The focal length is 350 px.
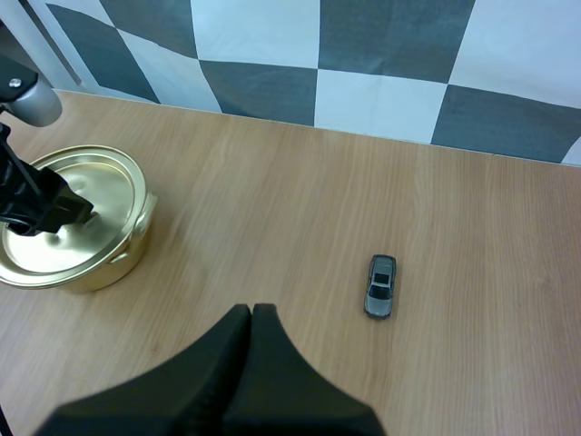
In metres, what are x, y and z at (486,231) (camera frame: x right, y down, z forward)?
(0.216, 0.011, 0.391)

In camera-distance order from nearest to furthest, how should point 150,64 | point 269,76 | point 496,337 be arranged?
point 496,337, point 269,76, point 150,64

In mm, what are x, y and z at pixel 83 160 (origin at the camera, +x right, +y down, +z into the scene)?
(-233, -68, 387)

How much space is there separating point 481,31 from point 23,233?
1.573ft

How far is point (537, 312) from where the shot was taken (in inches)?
13.59

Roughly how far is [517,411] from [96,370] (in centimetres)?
39.4

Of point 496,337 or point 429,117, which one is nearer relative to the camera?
point 496,337

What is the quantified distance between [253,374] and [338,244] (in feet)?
1.08

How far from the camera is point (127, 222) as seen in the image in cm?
34.3

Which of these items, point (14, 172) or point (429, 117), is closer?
point (14, 172)

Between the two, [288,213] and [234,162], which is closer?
[288,213]

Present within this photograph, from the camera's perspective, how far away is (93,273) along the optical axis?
0.34 meters

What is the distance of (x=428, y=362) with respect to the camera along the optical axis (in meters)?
0.33

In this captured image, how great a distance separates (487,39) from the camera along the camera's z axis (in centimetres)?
34.7

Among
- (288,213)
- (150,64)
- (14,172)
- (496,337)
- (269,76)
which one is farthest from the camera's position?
(150,64)

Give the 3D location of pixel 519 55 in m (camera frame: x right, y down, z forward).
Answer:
(0.227, -0.166, 0.348)

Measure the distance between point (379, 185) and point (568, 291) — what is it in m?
0.22

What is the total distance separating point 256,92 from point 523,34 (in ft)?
1.01

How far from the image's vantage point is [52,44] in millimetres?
585

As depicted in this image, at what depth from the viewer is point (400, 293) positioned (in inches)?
14.30

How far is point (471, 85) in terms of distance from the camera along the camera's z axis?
390 mm

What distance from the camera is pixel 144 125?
501 millimetres

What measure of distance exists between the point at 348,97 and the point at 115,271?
1.123 feet
